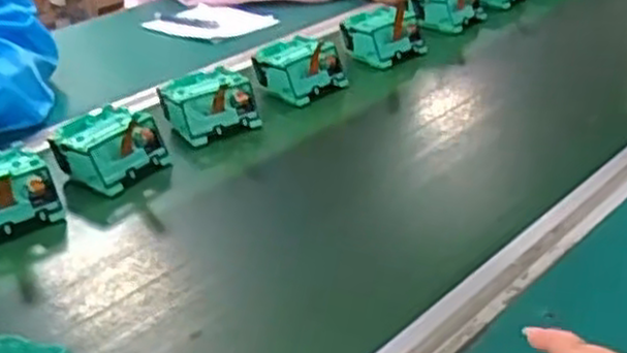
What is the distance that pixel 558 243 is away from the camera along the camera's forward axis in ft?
1.70

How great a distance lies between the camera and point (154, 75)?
0.99 m

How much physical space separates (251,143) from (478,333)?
1.052 ft

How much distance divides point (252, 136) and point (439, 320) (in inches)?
12.15

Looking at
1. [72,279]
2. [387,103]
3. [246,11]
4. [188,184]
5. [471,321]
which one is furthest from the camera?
[246,11]

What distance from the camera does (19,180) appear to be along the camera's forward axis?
0.60 meters

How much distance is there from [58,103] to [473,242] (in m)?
0.46

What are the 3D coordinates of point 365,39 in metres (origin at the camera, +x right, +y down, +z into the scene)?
(0.055, -0.145, 0.833)

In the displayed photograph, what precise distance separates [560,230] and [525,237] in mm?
25

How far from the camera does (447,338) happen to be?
446 mm

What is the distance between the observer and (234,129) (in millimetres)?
715

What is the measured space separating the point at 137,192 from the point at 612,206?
1.202 feet

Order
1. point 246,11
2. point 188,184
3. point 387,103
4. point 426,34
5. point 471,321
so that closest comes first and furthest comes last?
point 471,321
point 188,184
point 387,103
point 426,34
point 246,11

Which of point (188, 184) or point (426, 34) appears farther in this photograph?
point (426, 34)

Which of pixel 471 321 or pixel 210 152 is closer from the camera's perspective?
pixel 471 321

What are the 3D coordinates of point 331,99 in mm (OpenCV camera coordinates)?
(17, -76, 776)

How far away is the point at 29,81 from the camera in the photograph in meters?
0.76

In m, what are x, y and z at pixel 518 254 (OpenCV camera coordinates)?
(0.135, 0.052, 0.513)

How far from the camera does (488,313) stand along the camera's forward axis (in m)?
0.46

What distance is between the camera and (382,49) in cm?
83.6

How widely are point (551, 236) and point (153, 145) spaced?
0.34 m

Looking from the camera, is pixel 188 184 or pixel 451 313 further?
pixel 188 184

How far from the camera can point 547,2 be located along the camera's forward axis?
3.226ft
